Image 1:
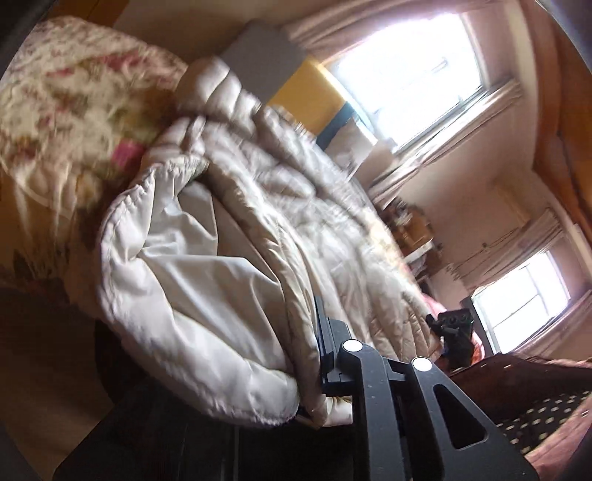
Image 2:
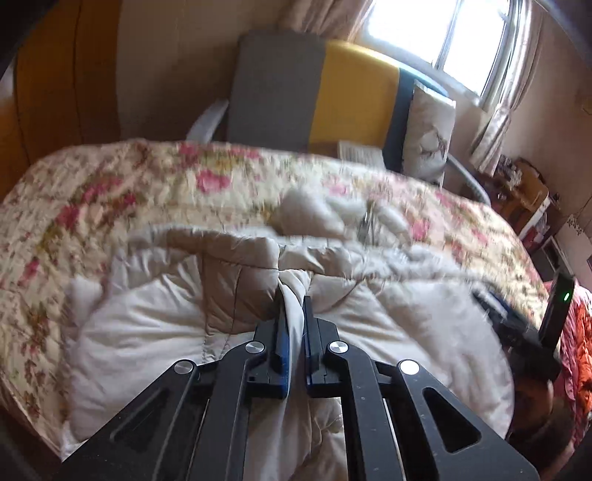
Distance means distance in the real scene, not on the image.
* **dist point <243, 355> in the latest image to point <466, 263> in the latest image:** 0.5 meters
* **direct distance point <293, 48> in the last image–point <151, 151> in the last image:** 0.8 meters
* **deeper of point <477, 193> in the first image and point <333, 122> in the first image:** point <477, 193> in the first image
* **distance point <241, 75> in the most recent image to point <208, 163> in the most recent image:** 0.7 meters
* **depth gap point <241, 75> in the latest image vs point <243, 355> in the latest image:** 0.7 meters
